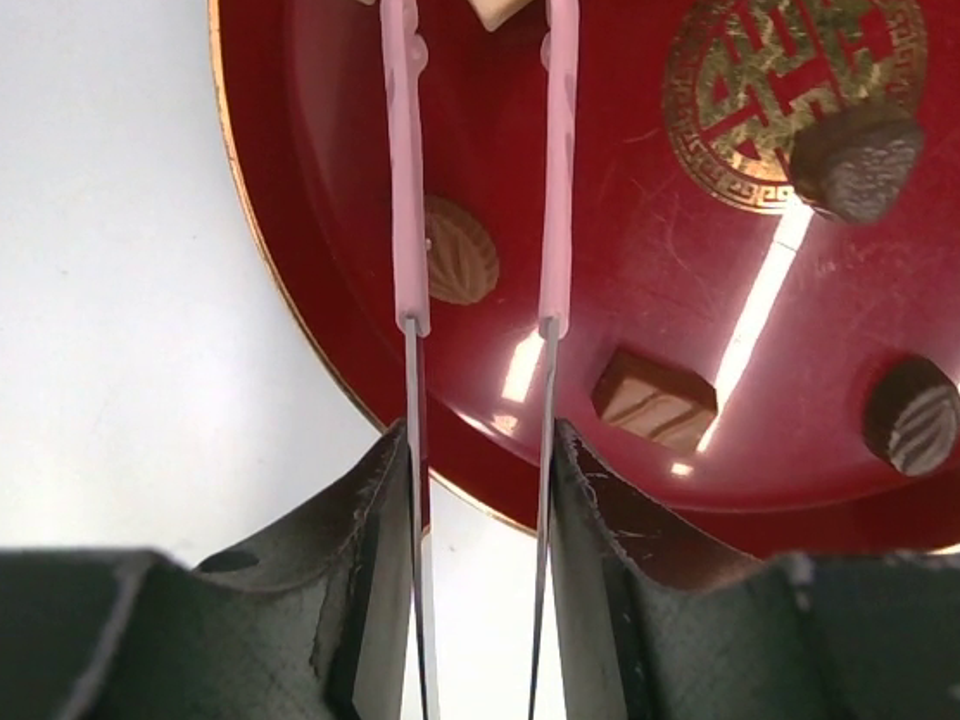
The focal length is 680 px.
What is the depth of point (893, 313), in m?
0.205
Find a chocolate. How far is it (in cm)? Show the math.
Position in the image: (660, 403)
Edge pixels: (602, 378), (710, 423)
Size in pixels = √((710 - 602)² + (423 - 378)²) = 117 px
True size ≈ 3.5 cm
Distance = focal length · true size / size in pixels = 680 · 3.5 / 117 = 20.3 cm
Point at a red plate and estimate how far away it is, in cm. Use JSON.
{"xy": [705, 278], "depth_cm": 20.4}
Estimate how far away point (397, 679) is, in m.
0.114
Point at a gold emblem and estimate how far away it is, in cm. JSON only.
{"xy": [808, 28], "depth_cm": 17.6}
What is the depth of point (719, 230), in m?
0.198
